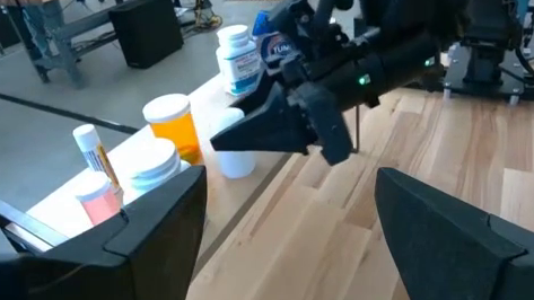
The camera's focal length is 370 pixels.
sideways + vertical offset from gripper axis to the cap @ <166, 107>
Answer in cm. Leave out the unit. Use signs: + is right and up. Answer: (-10.5, -5.1)
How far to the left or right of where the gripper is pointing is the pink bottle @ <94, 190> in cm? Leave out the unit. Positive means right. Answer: -13.5
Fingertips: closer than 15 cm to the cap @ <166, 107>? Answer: no
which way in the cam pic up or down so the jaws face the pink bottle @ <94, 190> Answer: down
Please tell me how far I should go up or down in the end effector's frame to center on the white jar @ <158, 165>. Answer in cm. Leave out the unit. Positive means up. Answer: -5.3
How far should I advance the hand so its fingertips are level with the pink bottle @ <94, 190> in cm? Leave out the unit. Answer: 13.5
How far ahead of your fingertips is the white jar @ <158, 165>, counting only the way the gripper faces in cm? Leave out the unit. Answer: 11.9
